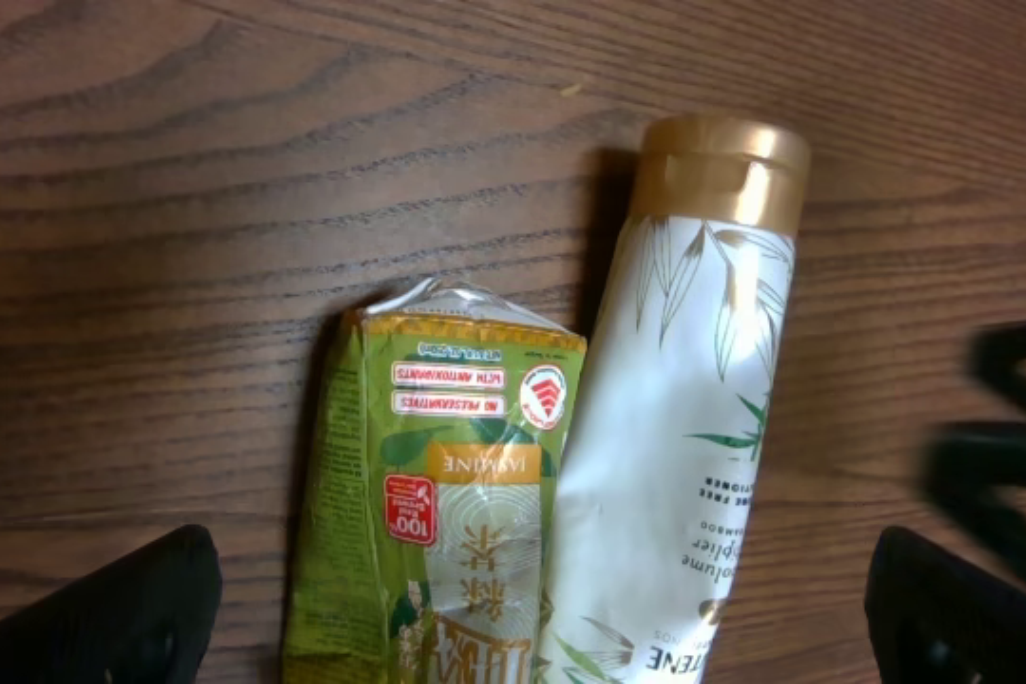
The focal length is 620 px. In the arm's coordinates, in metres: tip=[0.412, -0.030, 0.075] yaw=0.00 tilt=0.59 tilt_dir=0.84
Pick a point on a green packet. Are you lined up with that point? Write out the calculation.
Green packet: pixel (451, 367)
Going straight down, the gripper lands at: (453, 498)
Error right in the image ~ 0.000 m
Error up in the image ~ 0.028 m
Image right, in the arm's axes = (cos(yaw), sin(yaw)) = (cos(0.00), sin(0.00)) = (1.000, 0.000)
Image up, in the arm's axes = (-sin(yaw), cos(yaw)) = (0.000, 1.000)
Move = error right * image right + error up * image up = 0.000 * (1.000, 0.000) + 0.028 * (0.000, 1.000) = (0.000, 0.028) m
New position = tip + move = (0.412, -0.030) + (0.000, 0.028) = (0.412, -0.002) m
Length of the move = sqrt(0.000**2 + 0.028**2) = 0.028 m
Lined up (within 0.02 m)? 0.028 >= 0.02, so no
